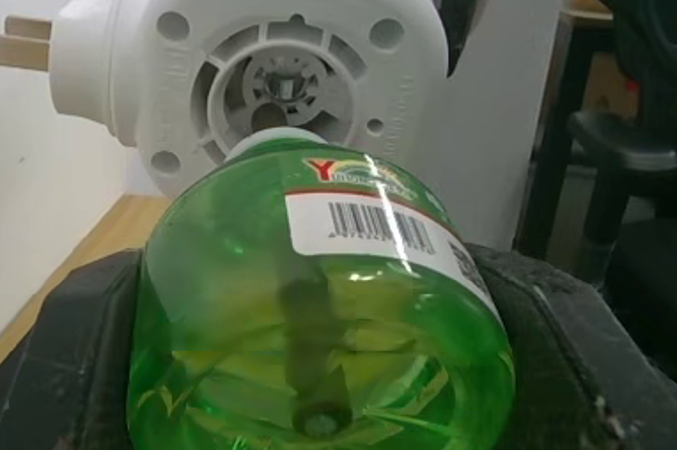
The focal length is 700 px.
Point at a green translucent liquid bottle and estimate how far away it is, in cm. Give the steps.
Position in the image: (323, 376)
Opposite edges: (138, 316), (510, 353)
Span in pixels = sqrt((510 - 138)^2 + (353 - 316)^2) = 374 px
Physical span ≈ 4.0 cm
Depth = focal length * physical span / span in pixels = 700 * 4.0 / 374 = 7.5 cm
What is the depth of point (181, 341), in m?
0.07
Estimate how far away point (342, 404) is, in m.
0.08
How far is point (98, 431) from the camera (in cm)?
6.5
